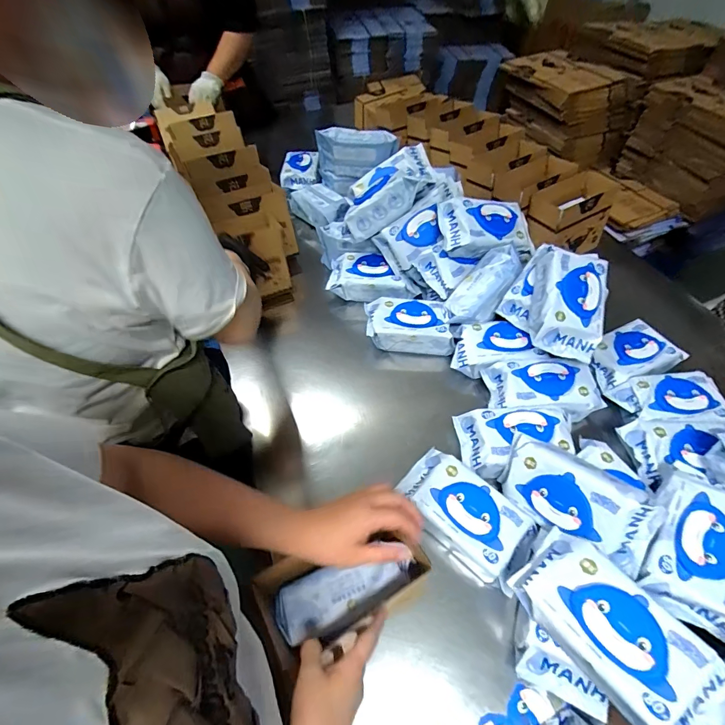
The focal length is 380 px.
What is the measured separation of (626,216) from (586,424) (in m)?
0.617

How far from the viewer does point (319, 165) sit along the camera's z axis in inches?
41.72

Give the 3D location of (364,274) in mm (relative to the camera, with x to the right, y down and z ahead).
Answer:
(4, -203, 877)

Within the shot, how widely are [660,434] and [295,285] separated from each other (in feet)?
2.751

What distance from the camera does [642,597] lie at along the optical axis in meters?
0.441

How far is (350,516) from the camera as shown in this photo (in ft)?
1.329

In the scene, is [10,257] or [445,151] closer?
[10,257]

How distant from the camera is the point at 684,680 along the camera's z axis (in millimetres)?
387

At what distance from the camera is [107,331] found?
38.8 cm

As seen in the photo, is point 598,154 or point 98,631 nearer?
point 98,631

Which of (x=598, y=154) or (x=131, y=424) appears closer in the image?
(x=131, y=424)

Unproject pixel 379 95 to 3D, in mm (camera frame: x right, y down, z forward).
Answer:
(54, -843, 1205)

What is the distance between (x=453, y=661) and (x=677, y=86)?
1433 mm

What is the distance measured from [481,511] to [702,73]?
131.5 cm

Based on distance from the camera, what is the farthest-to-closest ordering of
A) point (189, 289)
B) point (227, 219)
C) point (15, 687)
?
point (227, 219) > point (189, 289) > point (15, 687)

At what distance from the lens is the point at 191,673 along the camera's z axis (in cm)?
21.1

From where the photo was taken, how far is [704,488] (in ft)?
1.726

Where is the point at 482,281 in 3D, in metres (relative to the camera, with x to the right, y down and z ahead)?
(0.243, -0.163, 0.775)

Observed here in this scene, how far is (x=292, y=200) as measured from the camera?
3.483ft

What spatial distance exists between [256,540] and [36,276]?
32.0 cm

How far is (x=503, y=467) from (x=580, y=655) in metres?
0.260

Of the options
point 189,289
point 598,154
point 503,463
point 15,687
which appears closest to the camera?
point 15,687

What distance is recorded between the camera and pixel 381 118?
1225 millimetres
